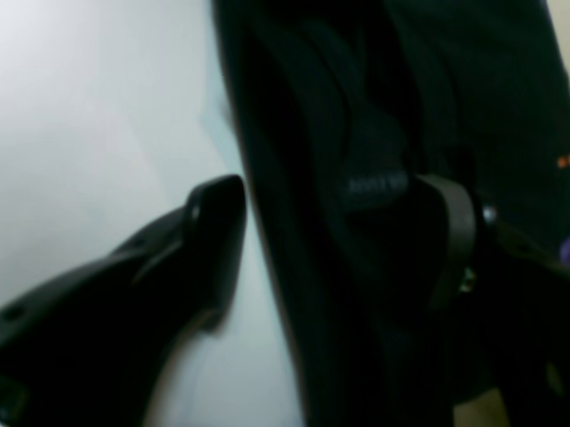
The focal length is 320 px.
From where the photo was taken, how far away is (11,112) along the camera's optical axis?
87 mm

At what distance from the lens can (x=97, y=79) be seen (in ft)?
0.318

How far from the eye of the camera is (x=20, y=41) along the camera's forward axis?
90 millimetres

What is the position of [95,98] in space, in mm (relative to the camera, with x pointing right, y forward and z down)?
(-51, 96, -31)

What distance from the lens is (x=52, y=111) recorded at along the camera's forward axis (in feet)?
0.300

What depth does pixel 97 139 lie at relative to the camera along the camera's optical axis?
3.75 inches

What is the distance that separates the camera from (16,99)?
0.289 feet

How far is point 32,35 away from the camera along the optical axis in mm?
91

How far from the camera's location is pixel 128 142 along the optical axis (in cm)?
9.9

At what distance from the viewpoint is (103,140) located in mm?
96
